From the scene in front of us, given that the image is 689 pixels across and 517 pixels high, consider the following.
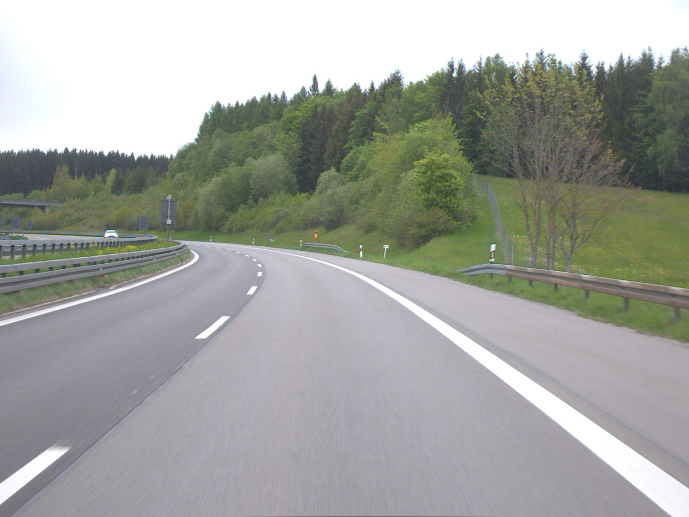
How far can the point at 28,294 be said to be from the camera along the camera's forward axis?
103 feet

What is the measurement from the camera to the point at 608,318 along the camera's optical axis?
2755 centimetres

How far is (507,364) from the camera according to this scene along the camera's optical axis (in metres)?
17.8

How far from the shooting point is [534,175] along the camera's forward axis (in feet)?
206

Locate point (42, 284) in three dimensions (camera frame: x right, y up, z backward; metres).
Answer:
(-6.77, -0.58, -33.16)

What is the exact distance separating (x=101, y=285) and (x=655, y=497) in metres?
32.8

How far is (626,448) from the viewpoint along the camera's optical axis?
10.7 m

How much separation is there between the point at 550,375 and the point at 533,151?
46670 mm

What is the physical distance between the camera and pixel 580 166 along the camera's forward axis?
6162cm

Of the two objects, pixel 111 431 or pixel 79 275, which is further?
pixel 79 275

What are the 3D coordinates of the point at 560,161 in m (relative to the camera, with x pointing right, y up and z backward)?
(9.02, 4.01, -61.42)

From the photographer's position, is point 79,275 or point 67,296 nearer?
point 67,296

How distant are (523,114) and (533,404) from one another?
1936 inches

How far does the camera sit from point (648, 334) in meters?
23.5

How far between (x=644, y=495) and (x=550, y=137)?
178ft

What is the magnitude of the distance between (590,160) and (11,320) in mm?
36133

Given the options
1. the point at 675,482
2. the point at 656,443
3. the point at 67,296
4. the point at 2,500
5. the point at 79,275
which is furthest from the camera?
the point at 79,275

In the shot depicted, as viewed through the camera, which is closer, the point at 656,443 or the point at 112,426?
the point at 656,443

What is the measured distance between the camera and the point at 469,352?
1952cm

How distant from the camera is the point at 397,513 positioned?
8.19 metres

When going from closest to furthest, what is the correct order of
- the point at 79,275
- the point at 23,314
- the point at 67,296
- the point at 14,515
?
the point at 14,515
the point at 23,314
the point at 67,296
the point at 79,275

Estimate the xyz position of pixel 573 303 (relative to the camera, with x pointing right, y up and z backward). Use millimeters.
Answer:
(5062, -997, -32531)

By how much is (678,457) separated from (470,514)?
2551mm
